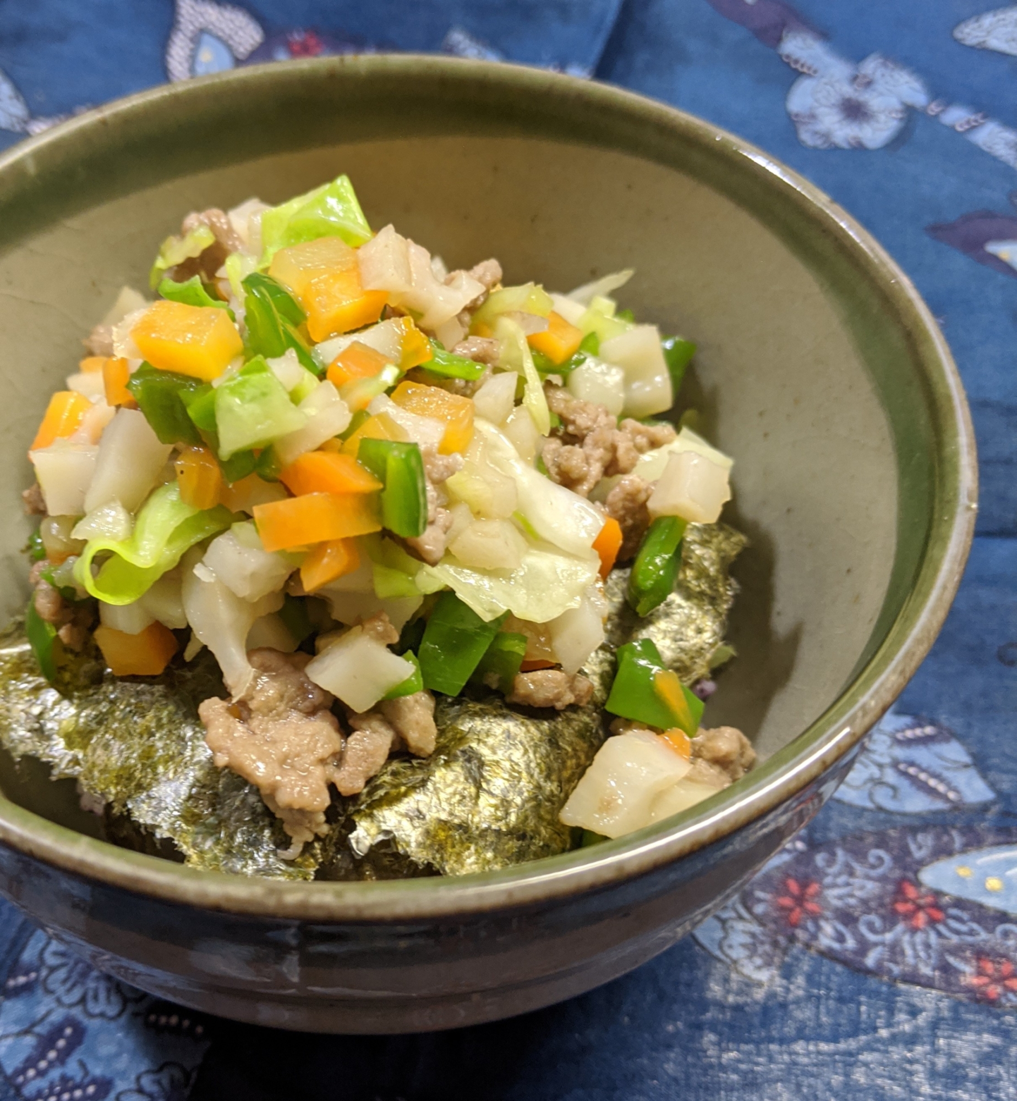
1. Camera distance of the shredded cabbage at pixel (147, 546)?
19 centimeters.
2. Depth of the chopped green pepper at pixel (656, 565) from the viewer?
22 centimeters.
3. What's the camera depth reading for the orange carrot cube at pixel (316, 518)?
18 centimeters.
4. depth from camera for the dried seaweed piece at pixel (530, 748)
20 centimeters.
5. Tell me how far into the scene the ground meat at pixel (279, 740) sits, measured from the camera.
19 centimeters.
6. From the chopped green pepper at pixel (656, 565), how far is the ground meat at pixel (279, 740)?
7 centimeters.
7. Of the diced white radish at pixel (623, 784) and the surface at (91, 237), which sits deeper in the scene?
The surface at (91, 237).
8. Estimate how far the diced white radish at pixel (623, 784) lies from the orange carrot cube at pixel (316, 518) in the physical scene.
6 centimeters.
